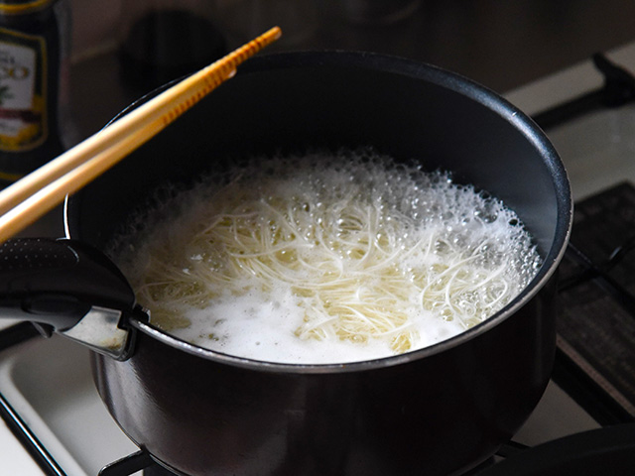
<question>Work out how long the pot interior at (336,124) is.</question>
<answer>19.6 centimetres, roughly.</answer>
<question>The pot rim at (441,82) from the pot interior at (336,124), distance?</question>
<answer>It comes to 6.2 centimetres.</answer>
